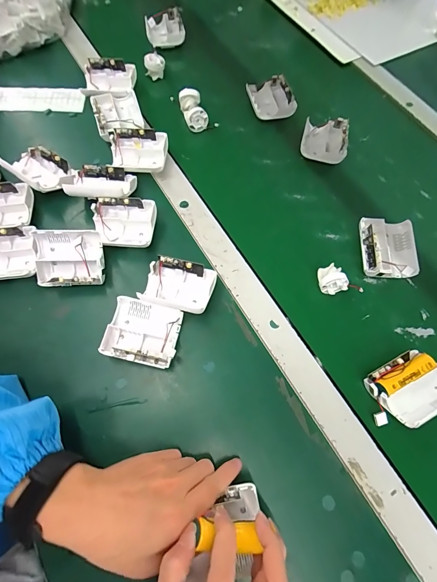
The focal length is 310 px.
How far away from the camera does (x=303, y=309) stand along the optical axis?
40.0cm

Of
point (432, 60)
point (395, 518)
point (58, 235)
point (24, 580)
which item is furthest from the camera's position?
point (432, 60)

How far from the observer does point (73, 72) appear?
1.833 ft

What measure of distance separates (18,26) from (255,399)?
0.71m

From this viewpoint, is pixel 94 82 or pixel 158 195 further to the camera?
pixel 94 82

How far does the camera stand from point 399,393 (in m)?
0.33

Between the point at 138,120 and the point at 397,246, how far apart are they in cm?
43.1

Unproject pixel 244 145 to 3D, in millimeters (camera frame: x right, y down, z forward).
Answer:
(43, -237, 497)

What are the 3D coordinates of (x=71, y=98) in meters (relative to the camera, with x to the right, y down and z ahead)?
(-0.250, -0.326, 0.519)

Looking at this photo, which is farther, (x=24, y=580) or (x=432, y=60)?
(x=432, y=60)

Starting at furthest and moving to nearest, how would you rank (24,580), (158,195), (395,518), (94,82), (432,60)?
1. (432,60)
2. (94,82)
3. (158,195)
4. (395,518)
5. (24,580)

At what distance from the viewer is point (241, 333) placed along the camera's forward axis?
0.38 metres

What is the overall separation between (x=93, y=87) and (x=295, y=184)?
1.176 feet

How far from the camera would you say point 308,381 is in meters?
0.35

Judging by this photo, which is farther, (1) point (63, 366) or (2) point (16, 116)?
(2) point (16, 116)

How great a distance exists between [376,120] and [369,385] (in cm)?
45.2

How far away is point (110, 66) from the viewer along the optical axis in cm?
50.4

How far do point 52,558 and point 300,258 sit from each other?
42.3 centimetres

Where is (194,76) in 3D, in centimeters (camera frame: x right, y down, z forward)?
(-4.6, -40.6, 57.7)

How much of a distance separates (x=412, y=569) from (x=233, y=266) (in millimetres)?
361

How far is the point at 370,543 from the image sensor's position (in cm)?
29.9

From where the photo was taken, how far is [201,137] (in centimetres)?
51.1

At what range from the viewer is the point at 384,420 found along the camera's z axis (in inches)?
13.12
